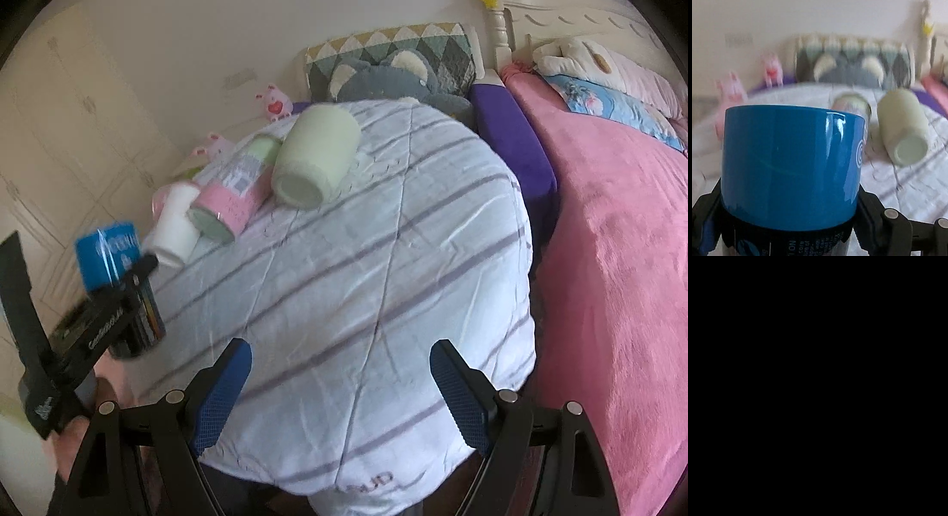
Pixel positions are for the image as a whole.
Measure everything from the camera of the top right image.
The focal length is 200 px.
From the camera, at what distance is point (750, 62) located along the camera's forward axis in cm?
136.5

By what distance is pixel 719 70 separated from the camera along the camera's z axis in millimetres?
1443

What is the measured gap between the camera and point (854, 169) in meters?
0.082

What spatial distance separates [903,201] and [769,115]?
0.645 feet

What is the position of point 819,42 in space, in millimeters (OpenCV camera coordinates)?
(9, -497, 1074)

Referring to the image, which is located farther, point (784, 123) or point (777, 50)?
point (777, 50)

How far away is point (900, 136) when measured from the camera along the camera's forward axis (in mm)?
239

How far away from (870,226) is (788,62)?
112.9 cm

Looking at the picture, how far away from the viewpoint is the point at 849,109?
25.3 centimetres

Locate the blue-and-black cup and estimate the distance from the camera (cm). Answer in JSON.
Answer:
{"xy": [791, 180], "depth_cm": 6.7}

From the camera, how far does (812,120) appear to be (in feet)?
0.227

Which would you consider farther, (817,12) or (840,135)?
(817,12)

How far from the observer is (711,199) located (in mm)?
79

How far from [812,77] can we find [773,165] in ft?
3.240

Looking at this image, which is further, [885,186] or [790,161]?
[885,186]

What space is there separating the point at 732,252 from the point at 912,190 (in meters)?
0.211

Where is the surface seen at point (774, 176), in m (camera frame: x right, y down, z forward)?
(-0.015, 0.017, 0.066)

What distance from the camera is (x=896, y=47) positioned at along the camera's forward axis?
1.023 metres
